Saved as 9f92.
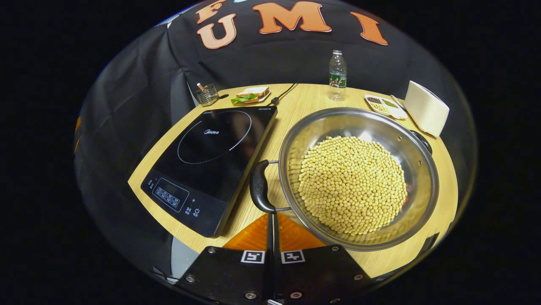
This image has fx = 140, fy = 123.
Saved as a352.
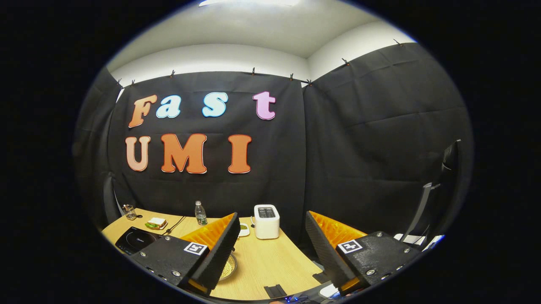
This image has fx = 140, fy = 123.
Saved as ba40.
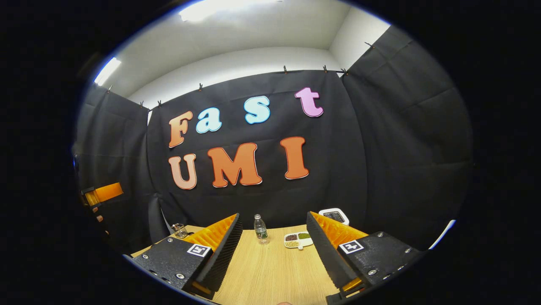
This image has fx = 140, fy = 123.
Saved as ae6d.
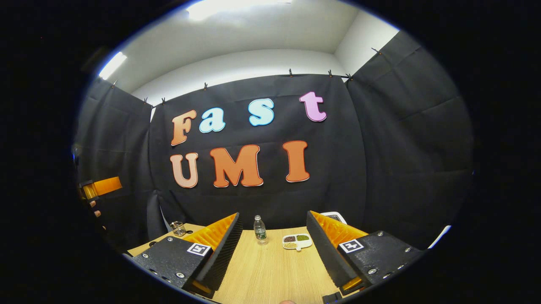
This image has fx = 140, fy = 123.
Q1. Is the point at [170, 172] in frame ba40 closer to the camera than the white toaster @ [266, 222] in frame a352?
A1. no

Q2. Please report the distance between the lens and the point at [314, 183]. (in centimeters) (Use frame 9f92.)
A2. about 21.7 centimeters

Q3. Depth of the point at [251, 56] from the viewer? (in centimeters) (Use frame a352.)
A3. about 114.5 centimeters

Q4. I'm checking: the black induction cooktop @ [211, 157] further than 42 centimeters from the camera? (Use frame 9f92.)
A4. no

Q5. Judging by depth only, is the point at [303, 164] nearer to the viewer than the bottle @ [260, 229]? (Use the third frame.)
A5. no

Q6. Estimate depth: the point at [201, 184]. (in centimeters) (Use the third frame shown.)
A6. about 91.6 centimeters

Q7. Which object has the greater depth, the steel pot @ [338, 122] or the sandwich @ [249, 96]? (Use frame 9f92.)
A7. the sandwich

